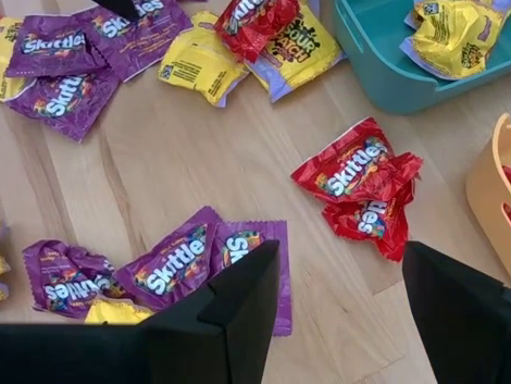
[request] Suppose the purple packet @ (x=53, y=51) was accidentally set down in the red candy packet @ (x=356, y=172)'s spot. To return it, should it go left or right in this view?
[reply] Left.
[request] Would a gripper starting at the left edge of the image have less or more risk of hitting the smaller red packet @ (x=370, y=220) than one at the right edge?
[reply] Less.
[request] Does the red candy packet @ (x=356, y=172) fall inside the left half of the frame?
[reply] No.
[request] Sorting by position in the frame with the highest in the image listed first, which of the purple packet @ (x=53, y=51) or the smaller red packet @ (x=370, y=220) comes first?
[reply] The purple packet.
